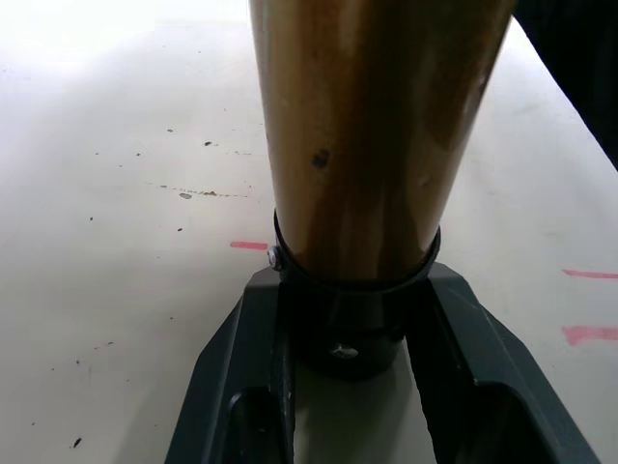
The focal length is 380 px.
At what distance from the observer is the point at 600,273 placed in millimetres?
114

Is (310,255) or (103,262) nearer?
(310,255)

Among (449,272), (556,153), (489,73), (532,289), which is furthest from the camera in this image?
(556,153)

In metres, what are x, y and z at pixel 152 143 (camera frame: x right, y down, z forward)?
(-0.061, -0.035, 0.145)

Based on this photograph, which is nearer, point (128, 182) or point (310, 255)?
point (310, 255)

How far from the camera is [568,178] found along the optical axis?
0.463 feet

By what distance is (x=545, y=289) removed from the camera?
110 millimetres

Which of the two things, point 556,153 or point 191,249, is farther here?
point 556,153

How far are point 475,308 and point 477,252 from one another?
57mm

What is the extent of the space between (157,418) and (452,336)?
0.065 meters

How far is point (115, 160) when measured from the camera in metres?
0.139

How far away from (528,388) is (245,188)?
10.1 centimetres

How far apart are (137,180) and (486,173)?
128 mm

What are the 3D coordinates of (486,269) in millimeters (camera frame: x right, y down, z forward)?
(54, 10, 114)

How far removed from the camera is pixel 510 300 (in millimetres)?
108

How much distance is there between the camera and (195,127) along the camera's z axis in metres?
0.152

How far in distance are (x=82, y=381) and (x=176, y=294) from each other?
1.16 inches

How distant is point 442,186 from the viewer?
5.7 centimetres

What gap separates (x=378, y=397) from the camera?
0.285 ft

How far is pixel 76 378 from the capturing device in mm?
89

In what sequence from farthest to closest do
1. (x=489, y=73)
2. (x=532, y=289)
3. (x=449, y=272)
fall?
(x=532, y=289) > (x=449, y=272) > (x=489, y=73)

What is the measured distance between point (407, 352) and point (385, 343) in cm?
1.4

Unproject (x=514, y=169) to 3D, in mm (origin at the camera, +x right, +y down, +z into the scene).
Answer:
(79, -25, 144)
